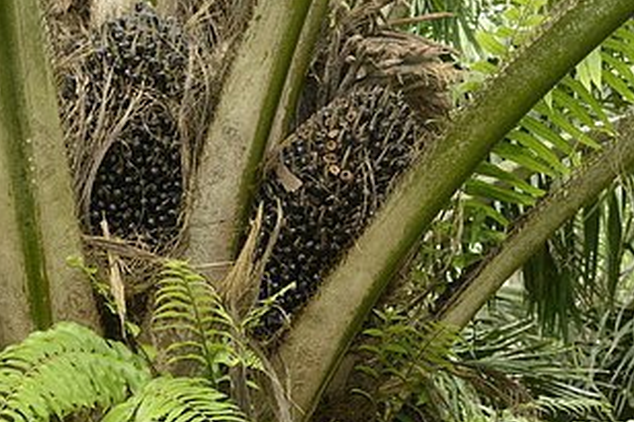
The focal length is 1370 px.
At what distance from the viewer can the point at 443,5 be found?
391cm

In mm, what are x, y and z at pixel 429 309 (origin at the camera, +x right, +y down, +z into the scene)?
(183, 162, 2243)

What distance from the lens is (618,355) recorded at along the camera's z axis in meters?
4.21

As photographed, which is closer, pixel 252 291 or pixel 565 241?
pixel 252 291

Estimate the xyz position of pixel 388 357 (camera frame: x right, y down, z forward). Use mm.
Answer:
(110, 227, 2131)

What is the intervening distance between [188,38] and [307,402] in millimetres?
633

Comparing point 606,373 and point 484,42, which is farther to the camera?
point 606,373

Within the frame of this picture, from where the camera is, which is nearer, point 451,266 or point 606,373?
point 451,266

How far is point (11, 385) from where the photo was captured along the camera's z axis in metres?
1.60

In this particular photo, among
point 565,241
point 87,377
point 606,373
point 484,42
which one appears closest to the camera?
point 87,377

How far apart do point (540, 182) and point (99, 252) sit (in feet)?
3.71

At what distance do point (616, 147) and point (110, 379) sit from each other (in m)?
0.84

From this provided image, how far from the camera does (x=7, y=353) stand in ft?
5.50

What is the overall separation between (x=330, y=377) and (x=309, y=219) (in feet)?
0.80

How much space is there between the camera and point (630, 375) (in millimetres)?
4052

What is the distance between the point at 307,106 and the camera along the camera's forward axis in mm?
2282

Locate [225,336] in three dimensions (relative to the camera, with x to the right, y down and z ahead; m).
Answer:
(-0.12, 0.17, 1.85)

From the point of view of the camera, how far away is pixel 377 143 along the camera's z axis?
217 centimetres

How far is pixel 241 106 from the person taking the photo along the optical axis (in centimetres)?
207

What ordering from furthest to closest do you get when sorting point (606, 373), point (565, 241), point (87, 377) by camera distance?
point (606, 373) → point (565, 241) → point (87, 377)

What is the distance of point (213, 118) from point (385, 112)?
0.28 metres

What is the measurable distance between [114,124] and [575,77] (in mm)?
721

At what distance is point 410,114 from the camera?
7.33ft
